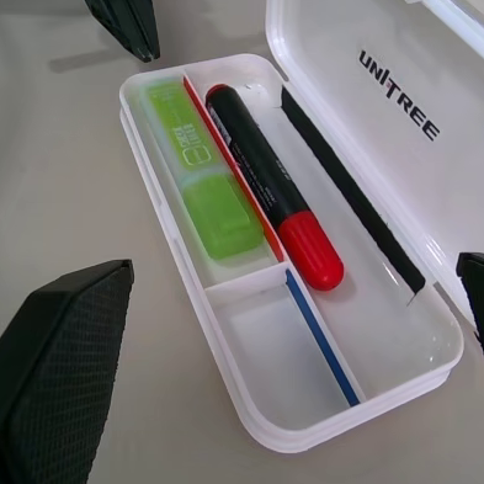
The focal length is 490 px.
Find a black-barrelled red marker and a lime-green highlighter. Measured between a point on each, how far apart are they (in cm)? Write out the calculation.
Black-barrelled red marker: at (270, 186), depth ≈ 22.6 cm
Lime-green highlighter: at (196, 170), depth ≈ 23.7 cm
Difference across the image ≈ 3.7 cm
Depth difference = 23.7 − 22.6 = 1.1 cm
Total distance = √(difference across the image² + depth difference²) = √(3.7² + 1.1²) = 3.9 cm
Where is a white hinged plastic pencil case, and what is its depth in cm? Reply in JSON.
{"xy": [322, 420], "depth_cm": 17.7}
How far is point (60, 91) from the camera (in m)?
0.282
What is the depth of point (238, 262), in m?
0.220
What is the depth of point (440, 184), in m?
0.195
